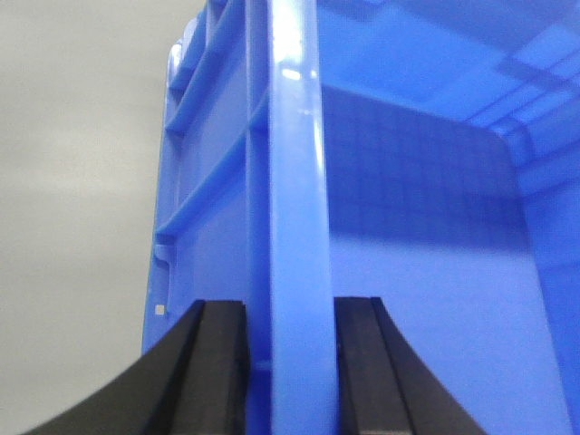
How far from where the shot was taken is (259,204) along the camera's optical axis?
110mm

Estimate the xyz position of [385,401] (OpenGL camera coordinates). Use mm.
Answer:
(17, -33, -72)

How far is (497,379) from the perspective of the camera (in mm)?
316

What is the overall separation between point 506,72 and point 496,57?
0.90 inches

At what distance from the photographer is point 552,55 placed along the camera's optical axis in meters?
0.313

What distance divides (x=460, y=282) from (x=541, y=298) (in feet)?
0.275

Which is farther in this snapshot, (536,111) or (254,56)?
(536,111)

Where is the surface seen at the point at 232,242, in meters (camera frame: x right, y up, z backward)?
(-0.015, -0.013, -0.141)

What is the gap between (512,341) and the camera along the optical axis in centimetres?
33.2

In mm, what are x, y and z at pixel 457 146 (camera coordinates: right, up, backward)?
(147, 46, -368)

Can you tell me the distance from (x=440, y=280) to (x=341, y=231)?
0.265 ft

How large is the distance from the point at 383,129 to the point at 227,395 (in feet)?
0.963

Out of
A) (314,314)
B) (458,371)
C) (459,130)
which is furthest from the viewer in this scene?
(459,130)

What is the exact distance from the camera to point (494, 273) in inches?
13.48

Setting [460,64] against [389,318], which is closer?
[389,318]

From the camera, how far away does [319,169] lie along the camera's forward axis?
0.343 feet

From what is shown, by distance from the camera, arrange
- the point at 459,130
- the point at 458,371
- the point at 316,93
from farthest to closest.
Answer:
the point at 459,130 → the point at 458,371 → the point at 316,93

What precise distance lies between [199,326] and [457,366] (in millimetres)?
260

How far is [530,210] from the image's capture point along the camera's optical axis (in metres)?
0.376

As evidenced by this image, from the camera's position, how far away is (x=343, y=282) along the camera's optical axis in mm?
285

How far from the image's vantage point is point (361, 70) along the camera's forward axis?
315mm

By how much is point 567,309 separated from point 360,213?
6.94 inches
